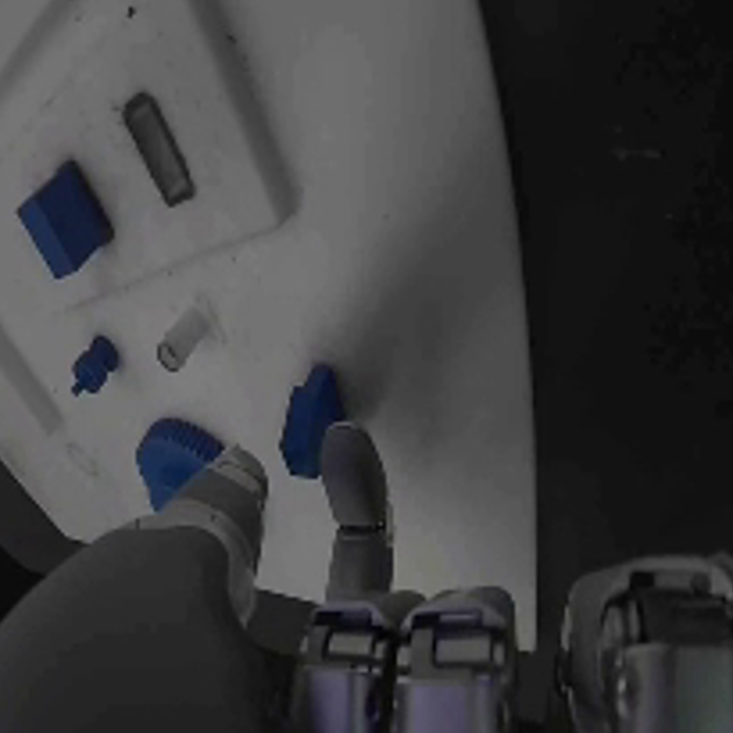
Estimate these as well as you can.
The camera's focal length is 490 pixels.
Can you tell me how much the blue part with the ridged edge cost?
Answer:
I can't tell its price from the photo.
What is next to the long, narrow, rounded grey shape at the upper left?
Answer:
A chunky blue block is next to it.
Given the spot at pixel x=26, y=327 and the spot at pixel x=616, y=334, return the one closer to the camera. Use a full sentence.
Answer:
From the camera's viewpoint, the closer of the spot at pixel x=26, y=327 and the spot at pixel x=616, y=334 is the spot at pixel x=616, y=334.
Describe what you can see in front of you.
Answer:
Several blue parts lie on a pale surface, including chunky angular pieces and one with a ridged, gear-like edge, along with a short pale cylinder. Grey robot fingers reach in from the bottom, and the area to the right is very dark.
